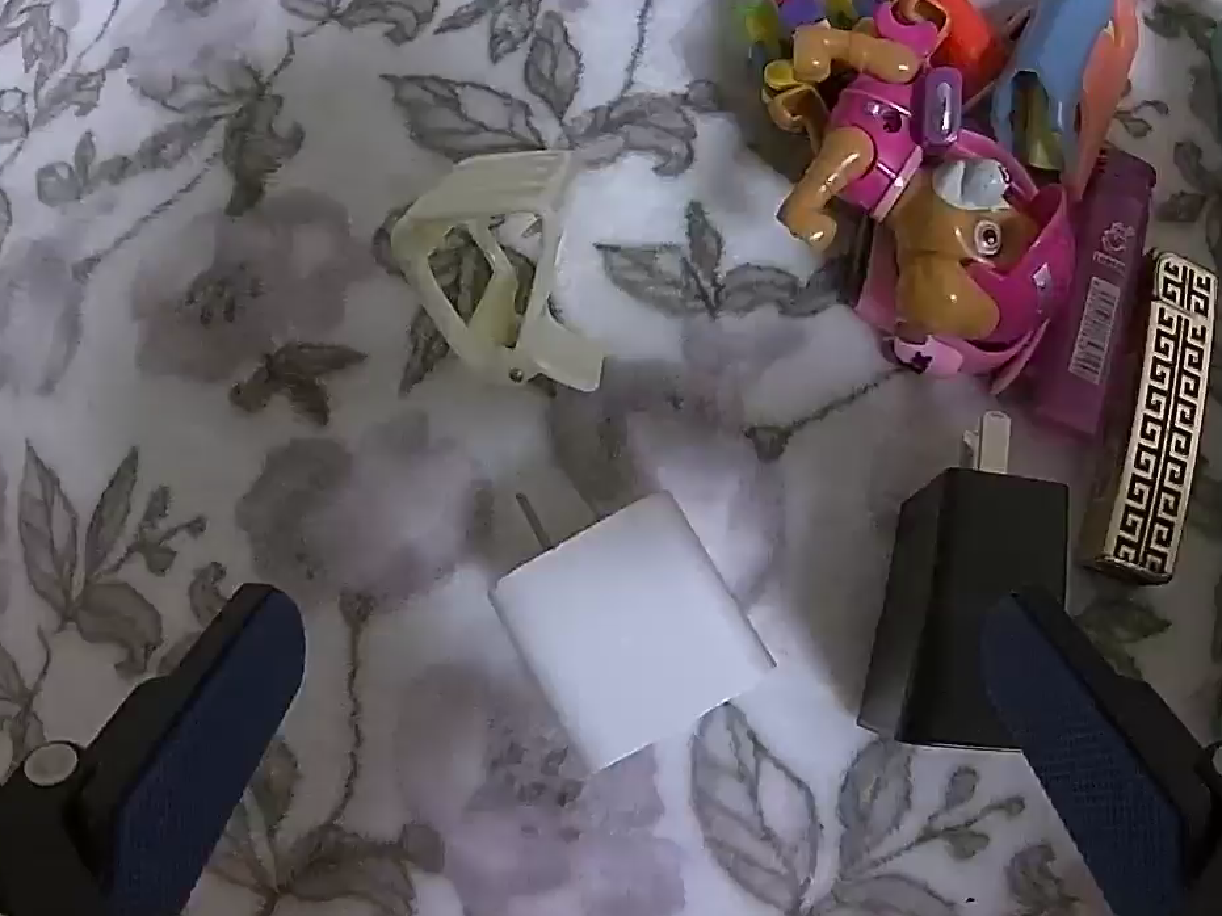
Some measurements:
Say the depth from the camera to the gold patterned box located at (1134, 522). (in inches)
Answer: Roughly 5.9 in
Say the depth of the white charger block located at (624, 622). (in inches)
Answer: Roughly 5.7 in
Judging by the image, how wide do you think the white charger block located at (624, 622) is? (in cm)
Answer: Roughly 4.0 cm
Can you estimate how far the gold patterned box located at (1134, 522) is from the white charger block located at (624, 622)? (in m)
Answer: Roughly 0.112 m
